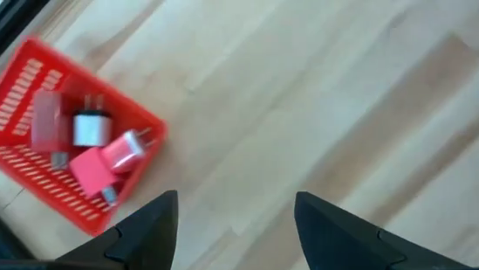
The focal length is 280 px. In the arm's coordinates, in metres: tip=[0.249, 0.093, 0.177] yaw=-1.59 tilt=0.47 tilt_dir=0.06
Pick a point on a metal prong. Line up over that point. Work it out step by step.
Metal prong: pixel (108, 191)
Spot straight below the gripper: (228, 200)
Error right in the image: about -0.109 m
Error up in the image: about 0.009 m
Image right, in the arm's axes = (cos(yaw), sin(yaw)) = (cos(-1.59), sin(-1.59)) = (-0.019, -1.000)
Image up, in the arm's axes = (-sin(yaw), cos(yaw)) = (1.000, -0.019)
Move = error right * image right + error up * image up = -0.109 * (-0.019, -1.000) + 0.009 * (1.000, -0.019) = (0.011, 0.109) m
New position = tip + move = (0.249, 0.093) + (0.011, 0.109) = (0.260, 0.202) m
Length of the move = sqrt(0.011^2 + 0.109^2) = 0.110 m
Lined up to begin with (within 0.02 m)? 0.110 >= 0.02, so no
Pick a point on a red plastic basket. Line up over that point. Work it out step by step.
Red plastic basket: pixel (40, 69)
Spot straight below the gripper: (228, 200)
Error right in the image: about -0.176 m
Error up in the image: about 0.125 m
Image right, in the arm's axes = (cos(yaw), sin(yaw)) = (cos(-1.59), sin(-1.59)) = (-0.019, -1.000)
Image up, in the arm's axes = (-sin(yaw), cos(yaw)) = (1.000, -0.019)
Move = error right * image right + error up * image up = -0.176 * (-0.019, -1.000) + 0.125 * (1.000, -0.019) = (0.128, 0.174) m
New position = tip + move = (0.249, 0.093) + (0.128, 0.174) = (0.377, 0.267) m
Length of the move = sqrt(0.128^2 + 0.174^2) = 0.216 m
Lined up to begin with (within 0.02 m)? 0.216 >= 0.02, so no
